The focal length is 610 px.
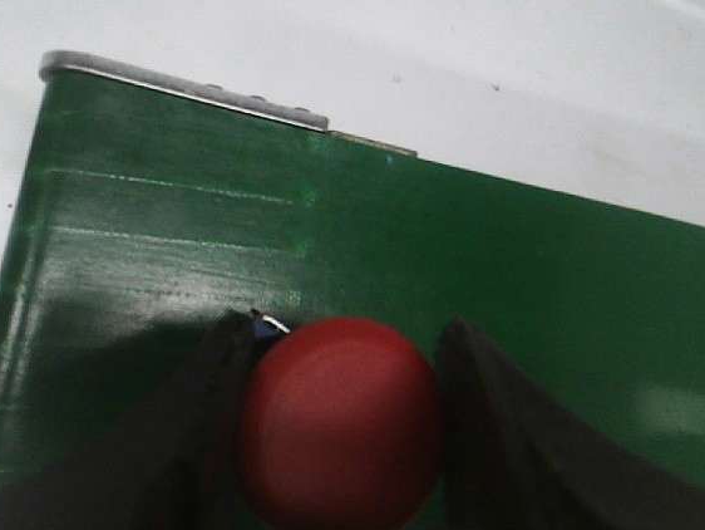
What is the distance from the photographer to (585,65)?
1.065 feet

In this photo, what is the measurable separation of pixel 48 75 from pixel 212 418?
0.122 m

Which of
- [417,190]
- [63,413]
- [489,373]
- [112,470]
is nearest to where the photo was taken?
[112,470]

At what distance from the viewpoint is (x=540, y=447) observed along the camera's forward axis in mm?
80

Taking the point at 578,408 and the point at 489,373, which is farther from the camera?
the point at 578,408

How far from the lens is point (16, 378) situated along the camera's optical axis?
15.3cm

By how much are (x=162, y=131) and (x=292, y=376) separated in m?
0.092

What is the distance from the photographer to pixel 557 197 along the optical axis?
8.68 inches

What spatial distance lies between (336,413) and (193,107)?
10.5 cm

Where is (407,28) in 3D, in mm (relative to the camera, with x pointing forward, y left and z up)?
(285, -26, 112)

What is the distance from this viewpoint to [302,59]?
0.264 meters

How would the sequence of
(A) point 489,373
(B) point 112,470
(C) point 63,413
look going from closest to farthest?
1. (B) point 112,470
2. (A) point 489,373
3. (C) point 63,413

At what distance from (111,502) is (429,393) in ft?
0.216

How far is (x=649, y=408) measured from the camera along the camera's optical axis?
0.226 m

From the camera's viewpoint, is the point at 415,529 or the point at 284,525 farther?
the point at 415,529

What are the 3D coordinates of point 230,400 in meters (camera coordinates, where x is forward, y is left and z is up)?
(0.105, 0.021, -0.023)

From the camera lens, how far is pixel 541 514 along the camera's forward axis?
7.7cm

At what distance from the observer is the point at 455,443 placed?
0.366 feet

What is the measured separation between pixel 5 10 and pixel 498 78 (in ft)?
0.710

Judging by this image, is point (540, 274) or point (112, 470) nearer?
point (112, 470)

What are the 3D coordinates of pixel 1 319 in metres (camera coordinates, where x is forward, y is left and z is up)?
(0.155, 0.087, -0.013)

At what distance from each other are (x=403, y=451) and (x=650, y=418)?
151 millimetres

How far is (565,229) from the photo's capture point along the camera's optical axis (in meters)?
0.220
